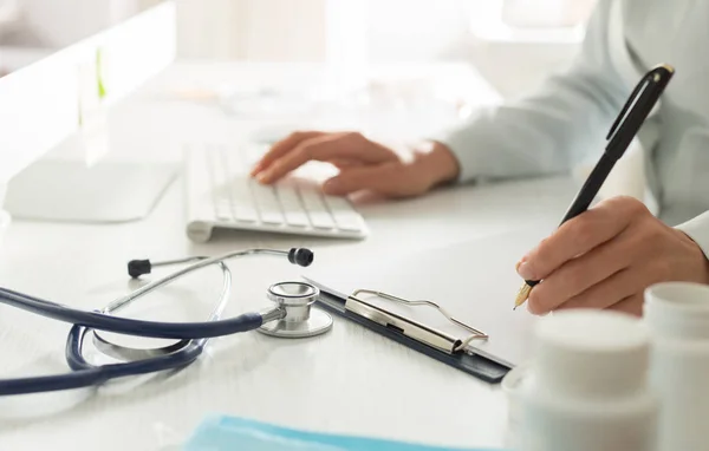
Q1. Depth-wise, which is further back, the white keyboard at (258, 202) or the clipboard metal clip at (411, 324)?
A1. white keyboard

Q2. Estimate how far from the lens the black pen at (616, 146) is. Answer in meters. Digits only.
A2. 0.803

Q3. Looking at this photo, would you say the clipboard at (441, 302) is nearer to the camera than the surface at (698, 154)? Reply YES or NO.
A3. YES

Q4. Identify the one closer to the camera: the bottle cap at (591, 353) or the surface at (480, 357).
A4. bottle cap at (591, 353)

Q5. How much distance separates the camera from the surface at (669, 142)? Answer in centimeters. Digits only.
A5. 105.6

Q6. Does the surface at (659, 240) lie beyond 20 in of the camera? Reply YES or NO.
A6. YES

